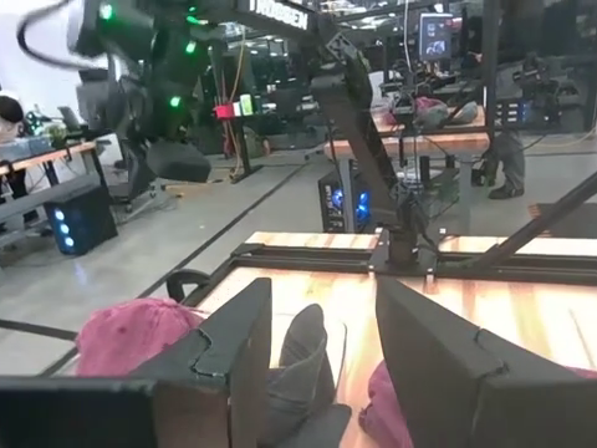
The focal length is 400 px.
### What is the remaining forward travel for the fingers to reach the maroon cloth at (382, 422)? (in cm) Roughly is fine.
24 centimetres

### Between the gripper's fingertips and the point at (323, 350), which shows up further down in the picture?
The point at (323, 350)

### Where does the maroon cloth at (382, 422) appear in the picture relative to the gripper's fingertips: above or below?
Below

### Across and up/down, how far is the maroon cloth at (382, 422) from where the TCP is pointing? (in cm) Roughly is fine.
Right 9 centimetres and down 29 centimetres

